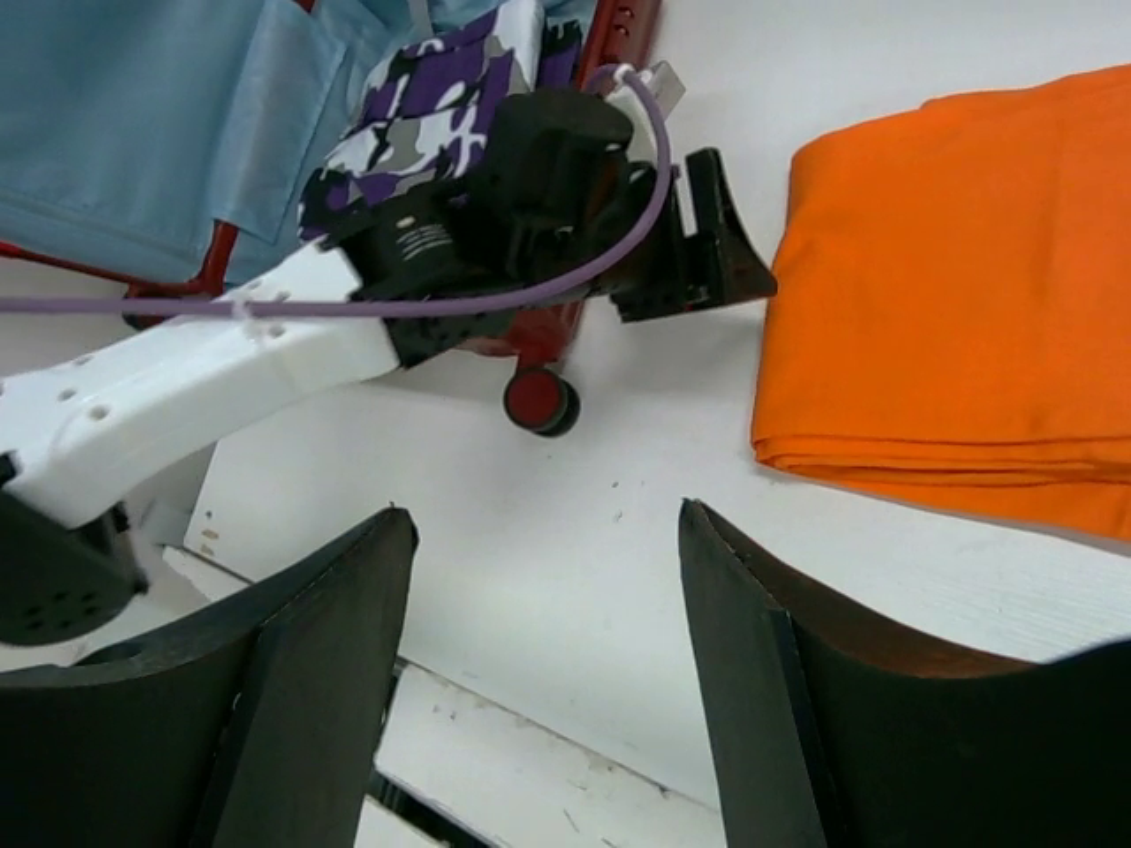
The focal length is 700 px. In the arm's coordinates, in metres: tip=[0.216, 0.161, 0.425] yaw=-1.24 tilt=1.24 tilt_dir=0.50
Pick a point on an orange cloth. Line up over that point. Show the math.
Orange cloth: at (955, 301)
Where the gripper would land: (828, 618)
Gap right in the picture ≈ 0.113 m
Gap up in the picture ≈ 0.201 m
Picture right, in the arm's axes = (cos(yaw), sin(yaw)) = (cos(-1.24), sin(-1.24)) = (0.325, -0.946)
Picture up, in the arm's axes = (-sin(yaw), cos(yaw)) = (0.946, 0.325)
Move = gap right · picture right + gap up · picture up = 0.113 · (0.325, -0.946) + 0.201 · (0.946, 0.325) = (0.227, -0.042) m
Goal = tip + move = (0.216, 0.161) + (0.227, -0.042) = (0.443, 0.119) m
Length of the move = √(0.227² + (-0.042)²) = 0.231 m
Lined up before moving (within 0.02 m)? 0.231 ≥ 0.02, so no
